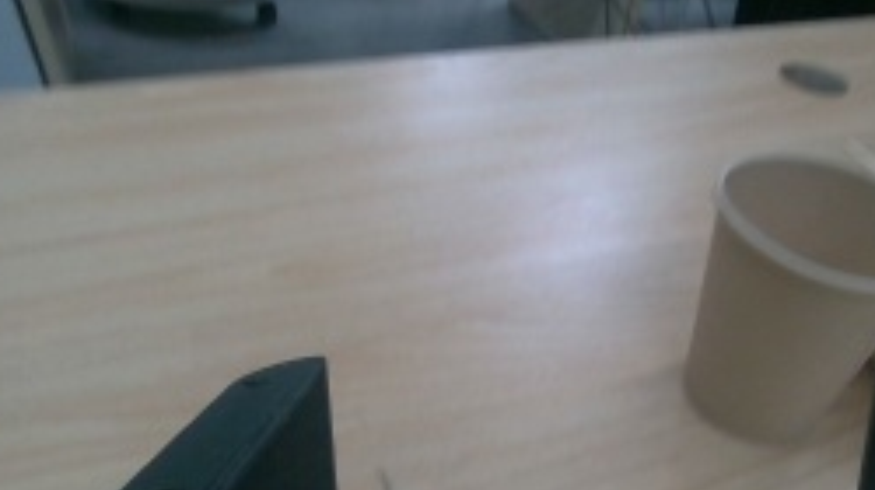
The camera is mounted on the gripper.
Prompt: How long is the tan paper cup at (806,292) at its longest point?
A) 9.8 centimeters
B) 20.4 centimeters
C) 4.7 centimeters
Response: A)

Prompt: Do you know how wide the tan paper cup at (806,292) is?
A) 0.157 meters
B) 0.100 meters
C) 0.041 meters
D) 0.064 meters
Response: D)

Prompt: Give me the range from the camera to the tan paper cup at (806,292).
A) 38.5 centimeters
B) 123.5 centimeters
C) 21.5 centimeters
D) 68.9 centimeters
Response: C)

